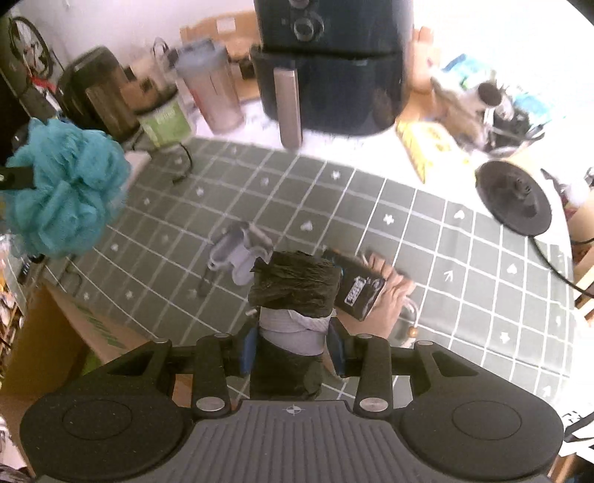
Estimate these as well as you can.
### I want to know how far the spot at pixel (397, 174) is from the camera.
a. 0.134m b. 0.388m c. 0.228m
b

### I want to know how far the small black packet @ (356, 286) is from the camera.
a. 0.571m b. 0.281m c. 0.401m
b

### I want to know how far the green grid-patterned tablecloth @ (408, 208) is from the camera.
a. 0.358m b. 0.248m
a

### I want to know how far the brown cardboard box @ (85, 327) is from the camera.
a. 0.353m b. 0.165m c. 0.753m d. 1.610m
b

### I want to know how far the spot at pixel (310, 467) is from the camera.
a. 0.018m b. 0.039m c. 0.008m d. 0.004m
b

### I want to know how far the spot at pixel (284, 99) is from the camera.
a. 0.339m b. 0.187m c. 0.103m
a

